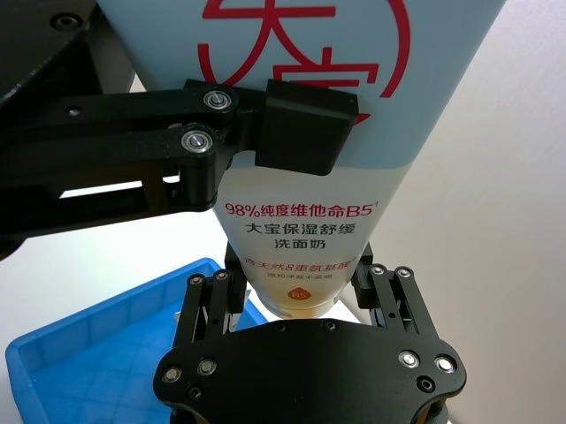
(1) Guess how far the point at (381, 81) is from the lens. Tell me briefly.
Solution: Maybe 0.074 m.
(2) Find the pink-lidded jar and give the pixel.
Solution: I don't see the pink-lidded jar anywhere in the frame.
